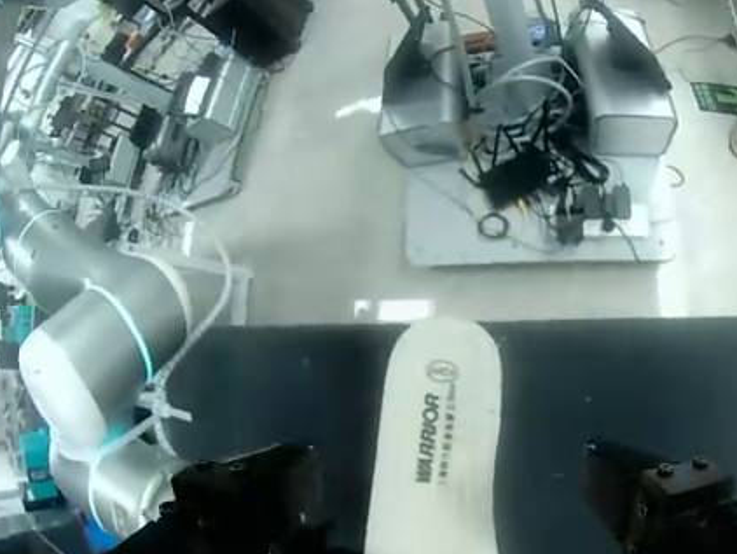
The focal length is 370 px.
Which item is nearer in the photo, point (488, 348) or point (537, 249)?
point (488, 348)

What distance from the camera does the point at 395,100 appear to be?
93.5 cm

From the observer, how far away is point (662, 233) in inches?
29.36

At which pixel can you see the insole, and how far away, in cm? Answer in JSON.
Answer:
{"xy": [439, 498], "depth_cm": 17.4}

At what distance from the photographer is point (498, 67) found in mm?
805

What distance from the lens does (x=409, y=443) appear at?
0.622ft

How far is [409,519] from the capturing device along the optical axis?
176 mm

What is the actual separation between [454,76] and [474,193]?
1.151 feet

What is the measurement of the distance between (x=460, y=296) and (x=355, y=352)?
73.8cm

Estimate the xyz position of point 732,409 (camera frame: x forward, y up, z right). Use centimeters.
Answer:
(18.9, -11.2, 31.6)

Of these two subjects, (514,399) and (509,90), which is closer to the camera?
(514,399)

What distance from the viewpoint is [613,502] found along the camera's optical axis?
0.064m

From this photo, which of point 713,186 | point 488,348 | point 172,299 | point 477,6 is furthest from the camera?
point 477,6

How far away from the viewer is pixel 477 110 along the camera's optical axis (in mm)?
824

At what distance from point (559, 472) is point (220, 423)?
1.524ft

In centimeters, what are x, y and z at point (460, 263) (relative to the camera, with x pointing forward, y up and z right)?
(102.2, 4.1, 25.7)

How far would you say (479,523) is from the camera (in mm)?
162

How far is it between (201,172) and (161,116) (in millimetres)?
526
